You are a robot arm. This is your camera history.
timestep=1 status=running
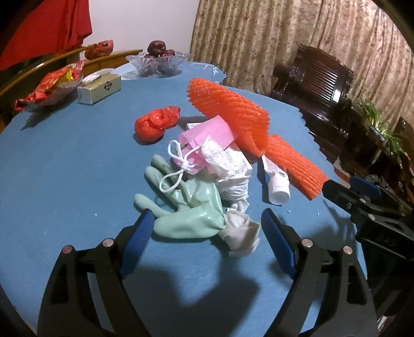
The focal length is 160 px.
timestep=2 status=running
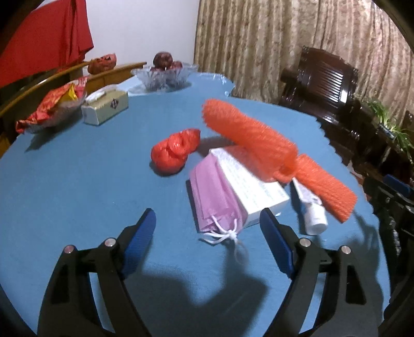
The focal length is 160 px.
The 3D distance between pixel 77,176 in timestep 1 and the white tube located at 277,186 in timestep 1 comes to 10.6 inches.
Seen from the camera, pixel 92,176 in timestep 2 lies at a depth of 7.9 inches.
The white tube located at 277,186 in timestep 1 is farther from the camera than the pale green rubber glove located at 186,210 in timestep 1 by 1.7 inches.
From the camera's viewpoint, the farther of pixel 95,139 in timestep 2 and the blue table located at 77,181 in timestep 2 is pixel 95,139 in timestep 2.
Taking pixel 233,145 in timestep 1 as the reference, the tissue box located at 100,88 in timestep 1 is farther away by 4.4 inches.
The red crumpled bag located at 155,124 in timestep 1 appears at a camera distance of 8.5 inches.
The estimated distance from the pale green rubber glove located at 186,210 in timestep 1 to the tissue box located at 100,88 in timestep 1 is 16.4 inches.
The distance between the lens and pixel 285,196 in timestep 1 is 6.9 inches.
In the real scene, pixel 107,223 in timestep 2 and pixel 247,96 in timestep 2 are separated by 91.2 inches, point to point.
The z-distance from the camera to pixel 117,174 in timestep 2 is 8.3 inches.
